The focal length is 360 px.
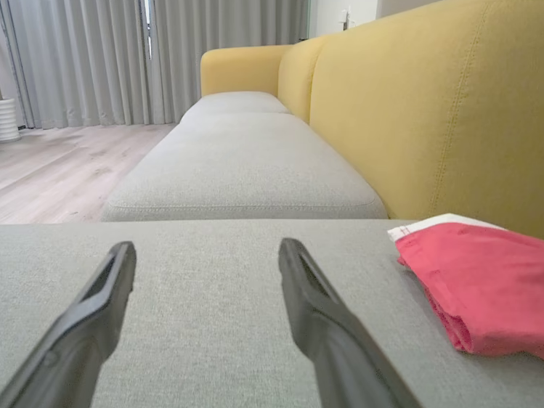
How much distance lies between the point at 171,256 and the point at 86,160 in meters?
2.202

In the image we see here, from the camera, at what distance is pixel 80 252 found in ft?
1.219

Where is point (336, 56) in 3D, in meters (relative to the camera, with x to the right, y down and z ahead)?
(0.204, -0.480, 1.254)

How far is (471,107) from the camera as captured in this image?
1.940ft

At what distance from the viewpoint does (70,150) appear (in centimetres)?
251.7

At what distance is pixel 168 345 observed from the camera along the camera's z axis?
25.1 cm

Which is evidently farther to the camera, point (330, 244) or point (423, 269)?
point (330, 244)

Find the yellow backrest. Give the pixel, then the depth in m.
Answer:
(478, 99), 0.586 m

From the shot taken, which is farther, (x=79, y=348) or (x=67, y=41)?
(x=67, y=41)

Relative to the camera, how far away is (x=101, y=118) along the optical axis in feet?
11.638

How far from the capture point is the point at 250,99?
2.186m

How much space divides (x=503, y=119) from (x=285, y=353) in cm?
51.7

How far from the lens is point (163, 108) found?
3.583 m

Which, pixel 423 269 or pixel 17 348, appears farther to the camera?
pixel 423 269

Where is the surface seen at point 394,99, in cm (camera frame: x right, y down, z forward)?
(23.2, -20.1, 75.9)

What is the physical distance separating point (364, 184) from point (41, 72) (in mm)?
3814

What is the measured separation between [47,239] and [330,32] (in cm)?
259.4

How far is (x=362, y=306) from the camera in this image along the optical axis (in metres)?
0.318
